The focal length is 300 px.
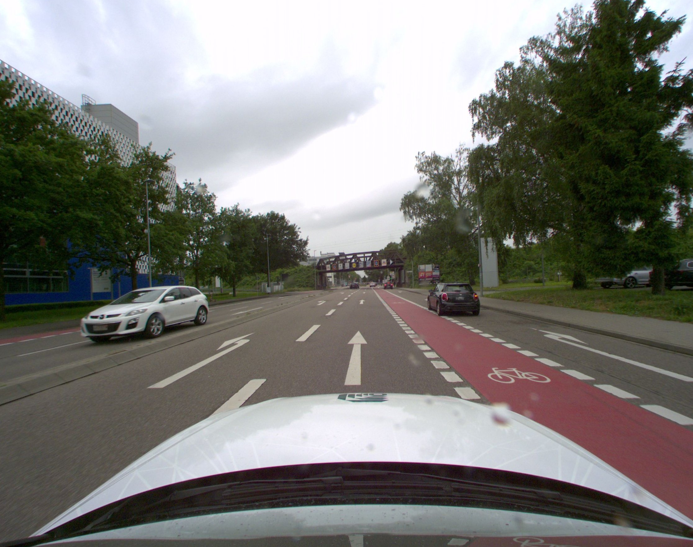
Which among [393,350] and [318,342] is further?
[318,342]

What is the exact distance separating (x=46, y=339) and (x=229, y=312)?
334 inches

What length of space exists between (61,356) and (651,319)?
52.6 ft

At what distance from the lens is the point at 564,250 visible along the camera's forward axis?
56.7 ft

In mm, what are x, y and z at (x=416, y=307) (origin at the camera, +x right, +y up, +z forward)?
(3964, -1905, 16933)

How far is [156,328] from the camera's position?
9.74 m

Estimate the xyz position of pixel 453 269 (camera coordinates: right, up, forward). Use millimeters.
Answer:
(19898, 777, 55195)

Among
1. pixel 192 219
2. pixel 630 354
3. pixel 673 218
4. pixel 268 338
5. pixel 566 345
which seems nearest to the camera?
pixel 630 354

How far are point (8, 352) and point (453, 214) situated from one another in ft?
114

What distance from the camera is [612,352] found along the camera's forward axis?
588 cm

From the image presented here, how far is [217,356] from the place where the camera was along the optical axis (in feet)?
21.6

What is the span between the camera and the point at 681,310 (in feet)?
27.5

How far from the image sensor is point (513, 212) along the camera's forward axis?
16884mm

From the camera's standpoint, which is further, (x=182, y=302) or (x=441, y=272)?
(x=441, y=272)

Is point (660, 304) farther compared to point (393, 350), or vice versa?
point (660, 304)

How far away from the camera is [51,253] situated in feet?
87.8

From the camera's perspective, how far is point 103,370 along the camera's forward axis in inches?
222

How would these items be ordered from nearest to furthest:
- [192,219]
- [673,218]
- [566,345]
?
[566,345] → [673,218] → [192,219]

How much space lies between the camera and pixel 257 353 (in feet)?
21.8

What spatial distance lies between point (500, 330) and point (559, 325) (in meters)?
2.41

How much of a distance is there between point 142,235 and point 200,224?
7.75 metres

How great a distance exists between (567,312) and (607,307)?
5.27 feet

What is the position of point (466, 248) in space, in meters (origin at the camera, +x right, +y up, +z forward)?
(15.65, 3.17, 38.85)
